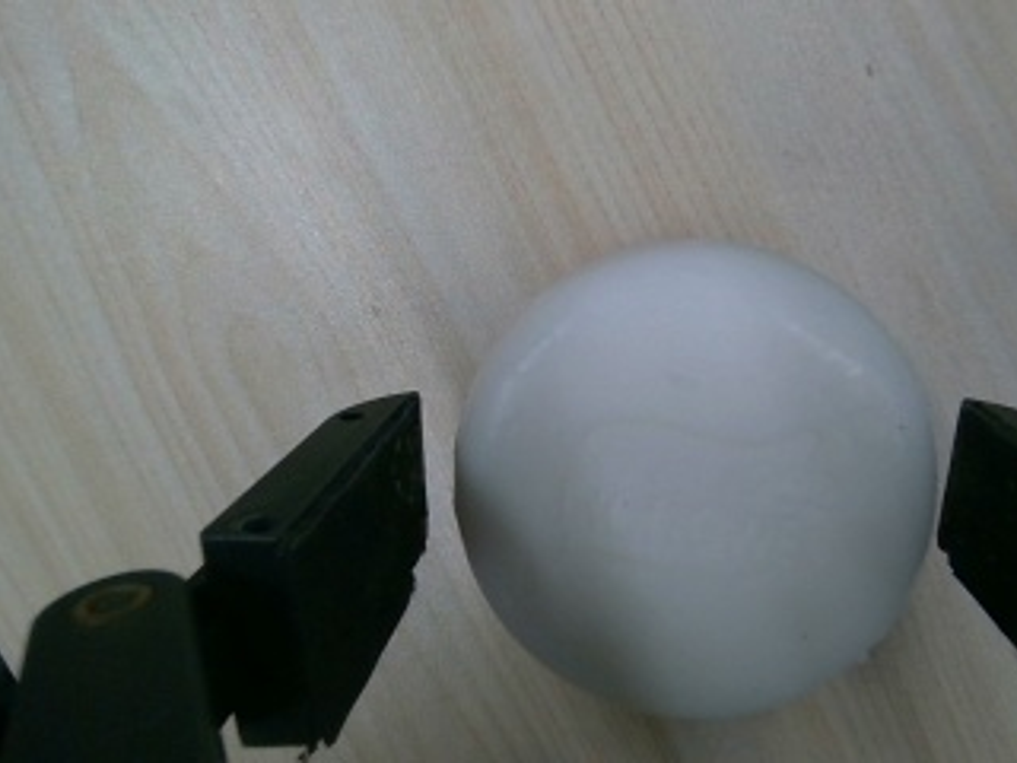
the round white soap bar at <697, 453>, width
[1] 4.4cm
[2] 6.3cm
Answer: [2]
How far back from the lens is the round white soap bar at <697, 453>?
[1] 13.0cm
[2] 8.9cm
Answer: [2]
